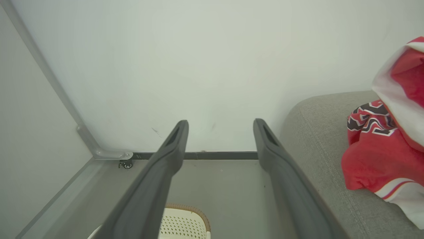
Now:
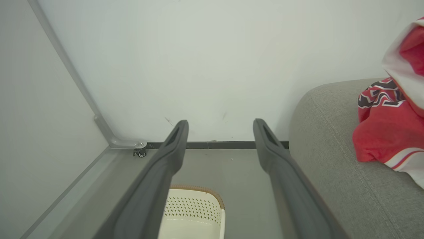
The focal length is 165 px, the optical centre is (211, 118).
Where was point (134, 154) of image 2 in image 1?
[120, 166]
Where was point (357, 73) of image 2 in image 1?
[346, 85]
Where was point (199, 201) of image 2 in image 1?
[185, 219]
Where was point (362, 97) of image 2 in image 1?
[351, 120]
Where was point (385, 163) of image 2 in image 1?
[375, 193]
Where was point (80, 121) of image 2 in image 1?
[62, 132]
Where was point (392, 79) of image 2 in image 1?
[382, 104]
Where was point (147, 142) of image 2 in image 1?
[134, 153]
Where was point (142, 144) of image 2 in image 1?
[128, 155]
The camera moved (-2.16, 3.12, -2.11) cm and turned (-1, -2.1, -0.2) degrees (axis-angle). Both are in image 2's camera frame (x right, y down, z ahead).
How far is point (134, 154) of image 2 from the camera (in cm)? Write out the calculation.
Match in image 1: (120, 166)
Lens distortion: small
With the camera's turn undone = (120, 166) rotated by (1, 2.1, 0.2) degrees = (128, 162)
Parallax in y = 162 - 154 = 8 px, too small to triangulate
Estimated depth ~ 85.4 cm
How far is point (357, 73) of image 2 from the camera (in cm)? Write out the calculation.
Match in image 1: (346, 85)
Lens distortion: small
With the camera's turn undone = (346, 85) rotated by (1, 2.1, 0.2) degrees = (357, 81)
Parallax in y = 81 - 73 = 8 px, too small to triangulate
Estimated depth ~ 48.0 cm
